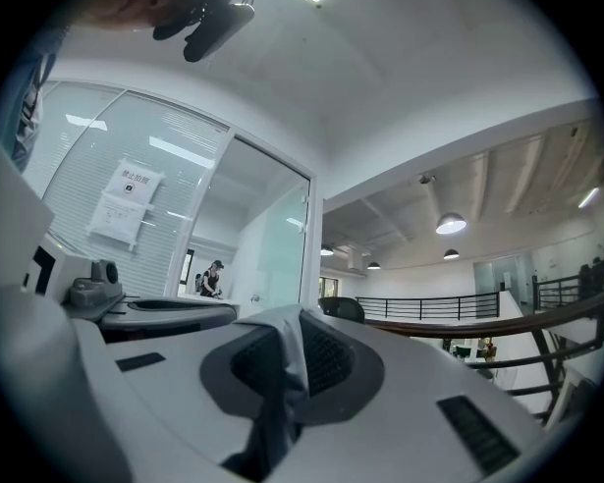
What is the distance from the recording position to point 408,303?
4.937 meters

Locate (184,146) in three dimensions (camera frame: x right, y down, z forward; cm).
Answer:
(-81.8, -65.6, 75.6)

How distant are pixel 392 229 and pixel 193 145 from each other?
17.895ft

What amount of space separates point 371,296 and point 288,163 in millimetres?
6541

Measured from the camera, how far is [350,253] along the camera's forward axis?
4301 millimetres

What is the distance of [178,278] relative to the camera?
66.8cm

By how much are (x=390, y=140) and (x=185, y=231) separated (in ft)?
5.847

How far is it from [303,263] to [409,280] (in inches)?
223.28

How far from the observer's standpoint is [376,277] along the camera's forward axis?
601.6 centimetres

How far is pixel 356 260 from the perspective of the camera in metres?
4.362

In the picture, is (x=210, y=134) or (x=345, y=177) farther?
(x=345, y=177)

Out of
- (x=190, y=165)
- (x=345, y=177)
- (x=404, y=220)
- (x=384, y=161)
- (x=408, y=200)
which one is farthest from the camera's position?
(x=404, y=220)

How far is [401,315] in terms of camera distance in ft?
16.389

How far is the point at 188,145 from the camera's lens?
775 millimetres

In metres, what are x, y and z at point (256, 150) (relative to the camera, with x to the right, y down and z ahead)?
(-0.416, -0.836, 1.203)

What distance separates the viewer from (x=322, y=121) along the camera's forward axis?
200.9 centimetres

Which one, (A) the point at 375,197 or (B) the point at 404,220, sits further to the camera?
(B) the point at 404,220

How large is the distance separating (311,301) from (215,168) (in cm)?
127.5

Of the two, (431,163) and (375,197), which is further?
(375,197)

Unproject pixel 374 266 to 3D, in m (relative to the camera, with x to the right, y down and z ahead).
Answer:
(2.911, 1.012, 5.571)

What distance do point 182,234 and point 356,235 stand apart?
5331mm

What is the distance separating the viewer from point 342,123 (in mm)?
1741

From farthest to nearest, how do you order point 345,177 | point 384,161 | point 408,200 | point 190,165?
point 408,200
point 345,177
point 384,161
point 190,165
